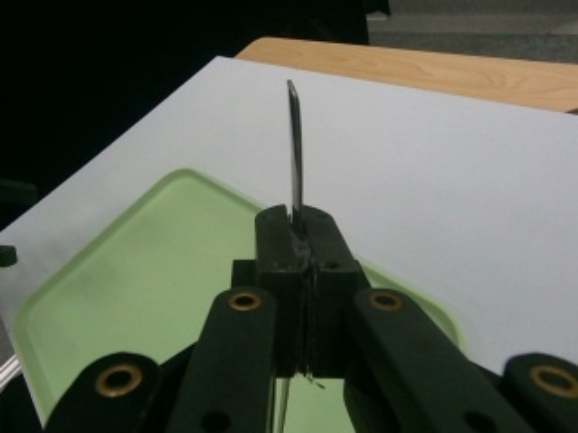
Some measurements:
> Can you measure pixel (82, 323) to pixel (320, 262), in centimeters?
approximately 38.6 centimetres
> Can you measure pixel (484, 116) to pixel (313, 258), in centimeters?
approximately 37.3 centimetres
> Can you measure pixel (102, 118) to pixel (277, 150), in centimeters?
approximately 75.6 centimetres
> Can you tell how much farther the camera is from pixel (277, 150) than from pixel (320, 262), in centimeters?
approximately 38.0 centimetres
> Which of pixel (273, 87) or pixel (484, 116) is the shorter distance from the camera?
pixel (484, 116)
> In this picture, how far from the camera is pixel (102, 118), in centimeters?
approximately 101.1 centimetres
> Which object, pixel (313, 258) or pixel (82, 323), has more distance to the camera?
pixel (82, 323)
